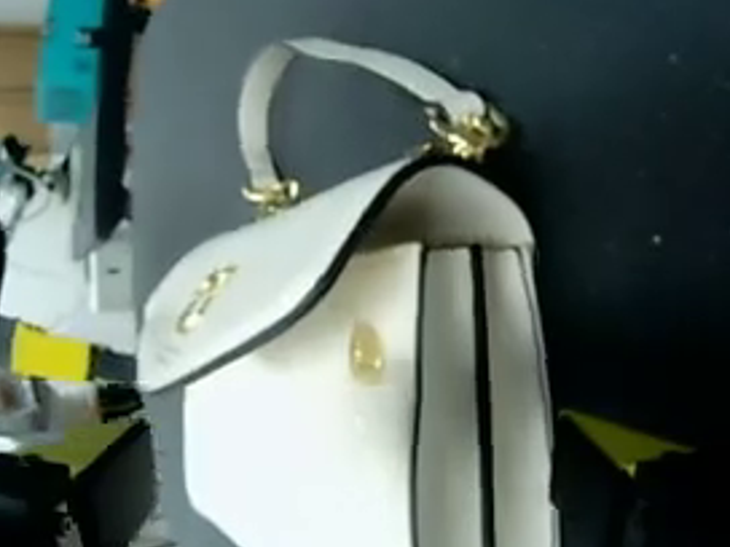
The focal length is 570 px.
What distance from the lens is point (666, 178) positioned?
0.399ft

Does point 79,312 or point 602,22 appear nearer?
point 602,22

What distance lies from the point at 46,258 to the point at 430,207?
2.687 m

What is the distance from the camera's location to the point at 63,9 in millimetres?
1224

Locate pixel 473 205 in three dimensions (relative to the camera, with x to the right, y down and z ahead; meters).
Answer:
(0.029, -0.018, 0.148)

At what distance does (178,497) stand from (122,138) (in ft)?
3.315

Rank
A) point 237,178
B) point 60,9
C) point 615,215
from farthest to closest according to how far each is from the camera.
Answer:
point 60,9 → point 237,178 → point 615,215

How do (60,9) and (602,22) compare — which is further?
(60,9)

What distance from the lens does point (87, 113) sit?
141.1 cm

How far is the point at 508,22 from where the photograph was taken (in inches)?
6.31

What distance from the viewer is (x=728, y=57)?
10.3 centimetres

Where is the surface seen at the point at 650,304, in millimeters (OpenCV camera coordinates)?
(70, 9, 128)

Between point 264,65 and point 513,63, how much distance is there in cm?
17.3

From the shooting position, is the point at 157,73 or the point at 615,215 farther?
the point at 157,73

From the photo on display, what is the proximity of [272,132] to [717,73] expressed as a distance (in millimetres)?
251

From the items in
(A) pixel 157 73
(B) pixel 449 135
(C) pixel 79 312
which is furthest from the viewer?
(C) pixel 79 312

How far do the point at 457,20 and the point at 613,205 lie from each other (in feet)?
0.290

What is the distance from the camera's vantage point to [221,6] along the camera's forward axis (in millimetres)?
405

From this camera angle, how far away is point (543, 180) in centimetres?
15.5

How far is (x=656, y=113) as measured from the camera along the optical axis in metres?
0.122

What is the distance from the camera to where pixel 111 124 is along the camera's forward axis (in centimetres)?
129.1

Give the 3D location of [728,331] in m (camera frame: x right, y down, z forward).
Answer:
(0.082, 0.015, 0.110)
